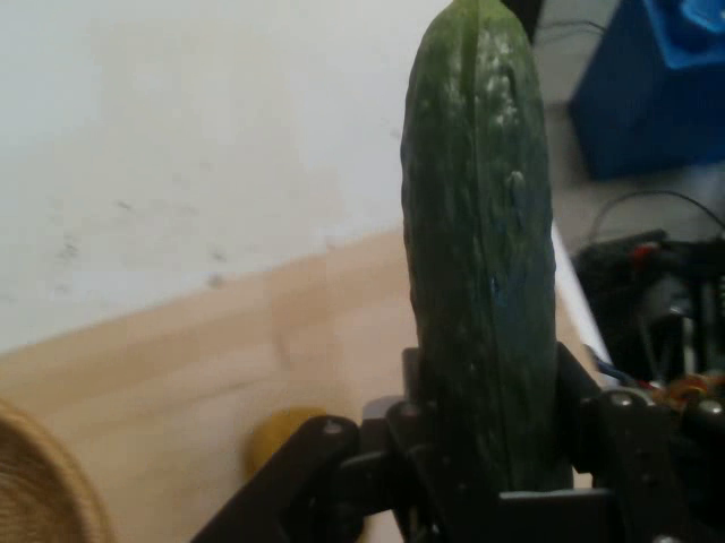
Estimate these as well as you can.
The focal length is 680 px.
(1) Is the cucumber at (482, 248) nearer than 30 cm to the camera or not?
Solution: yes
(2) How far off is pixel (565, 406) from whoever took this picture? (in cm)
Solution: 15.0 cm
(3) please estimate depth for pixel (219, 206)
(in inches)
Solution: 19.2 in
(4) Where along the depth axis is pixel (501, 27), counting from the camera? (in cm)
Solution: 14.4 cm
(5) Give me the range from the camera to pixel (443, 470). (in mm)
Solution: 111 mm
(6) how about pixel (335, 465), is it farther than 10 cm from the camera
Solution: yes
